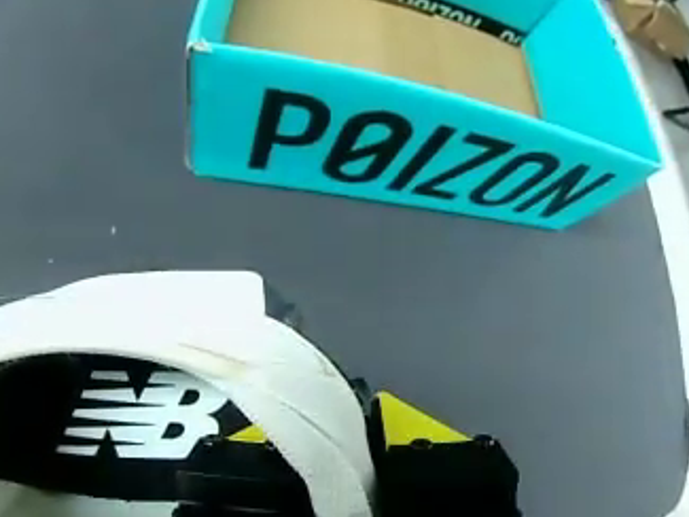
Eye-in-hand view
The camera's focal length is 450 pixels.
How far back from the lens is the spot at (54,174) (centimeters)? A rough figure will do. Don't use digits.
Answer: thirty-three centimetres
So how far away from us is the spot at (571,301) in this picture (centimeters)? A rough figure will do. Don't use digits.
Answer: forty-five centimetres
What's the spatial distance between the teal shoebox at (412,149) and the spot at (571,301) (centimeters)? A rough figure will do. Don't use digits.
Answer: twenty-seven centimetres
Who is nearer to the camera, the spot at (630,412) or the teal shoebox at (412,149)?
Answer: the teal shoebox at (412,149)
Please tell me the depth of the spot at (651,162) as seen from the camera. I need it in centimeters. A rough figure will do. Don't use digits.
Answer: thirty-three centimetres
Find the depth of the spot at (490,433). I need it in centimeters. A rough figure will do. Don't use digits.
Answer: thirty-eight centimetres
